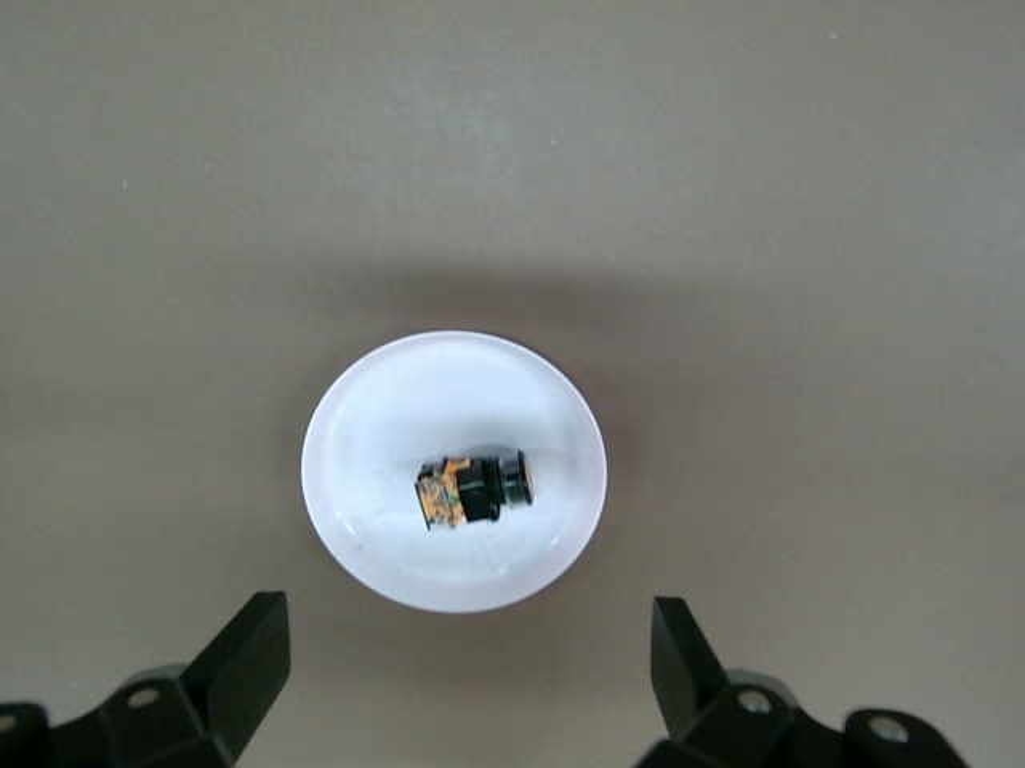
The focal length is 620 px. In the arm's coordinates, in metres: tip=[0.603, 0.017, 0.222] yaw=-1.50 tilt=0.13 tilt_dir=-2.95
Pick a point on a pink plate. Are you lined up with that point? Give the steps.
Pink plate: pixel (455, 392)
Where the gripper would land: (489, 397)
Offset right in the image ≈ -0.020 m
Offset up in the image ≈ 0.003 m
Image right, in the arm's axes = (cos(yaw), sin(yaw)) = (cos(-1.50), sin(-1.50)) = (0.071, -0.997)
Image up, in the arm's axes = (-sin(yaw), cos(yaw)) = (0.997, 0.071)
Move = offset right × image right + offset up × image up = -0.020 × (0.071, -0.997) + 0.003 × (0.997, 0.071) = (0.002, 0.020) m
Target = tip + move = (0.603, 0.017) + (0.002, 0.020) = (0.605, 0.037) m
Distance to move = √(0.002² + 0.020²) = 0.02010 m
Lined up (within 0.02 m)? 0.02010 ≥ 0.02, so no
